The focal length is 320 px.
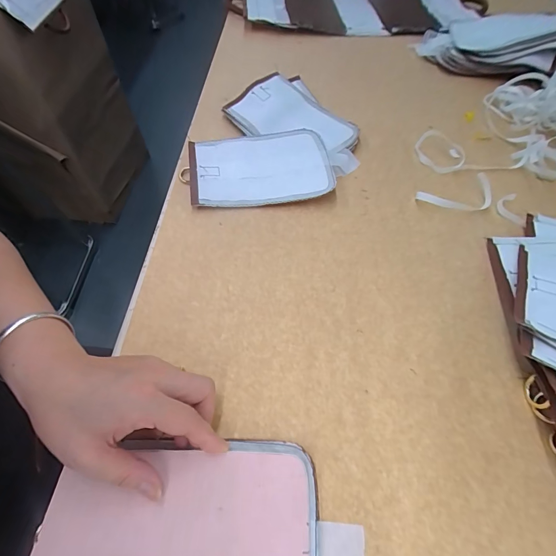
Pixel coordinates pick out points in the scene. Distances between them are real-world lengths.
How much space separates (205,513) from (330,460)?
3.97 inches

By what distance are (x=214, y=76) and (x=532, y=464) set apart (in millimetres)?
1162

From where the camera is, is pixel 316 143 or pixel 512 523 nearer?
pixel 512 523

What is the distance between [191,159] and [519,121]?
1.675 ft

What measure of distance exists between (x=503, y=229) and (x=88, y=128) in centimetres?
124.3

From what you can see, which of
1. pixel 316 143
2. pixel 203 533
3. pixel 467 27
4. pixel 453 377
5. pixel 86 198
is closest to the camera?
pixel 203 533

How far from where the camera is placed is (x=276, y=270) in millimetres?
352

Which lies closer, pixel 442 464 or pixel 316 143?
pixel 442 464

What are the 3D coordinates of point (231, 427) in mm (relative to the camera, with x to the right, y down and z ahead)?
(-39, 125, 266)

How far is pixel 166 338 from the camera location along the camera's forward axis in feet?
0.998

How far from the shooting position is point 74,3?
921 mm

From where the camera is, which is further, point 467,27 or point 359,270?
point 467,27

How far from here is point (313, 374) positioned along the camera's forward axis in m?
0.293

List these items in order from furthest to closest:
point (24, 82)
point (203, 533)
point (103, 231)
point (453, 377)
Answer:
point (103, 231), point (24, 82), point (453, 377), point (203, 533)

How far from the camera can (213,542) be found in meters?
0.213

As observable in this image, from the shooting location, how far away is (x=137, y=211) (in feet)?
4.500

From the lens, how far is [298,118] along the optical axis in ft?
1.542

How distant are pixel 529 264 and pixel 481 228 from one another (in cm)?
7.5

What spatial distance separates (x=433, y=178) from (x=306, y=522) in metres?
0.426

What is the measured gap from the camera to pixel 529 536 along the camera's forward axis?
234mm

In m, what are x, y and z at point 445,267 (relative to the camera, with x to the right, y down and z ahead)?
(0.190, -0.012, 0.360)

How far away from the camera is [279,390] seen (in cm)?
28.4

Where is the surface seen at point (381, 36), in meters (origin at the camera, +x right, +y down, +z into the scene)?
(0.217, -0.505, 0.665)
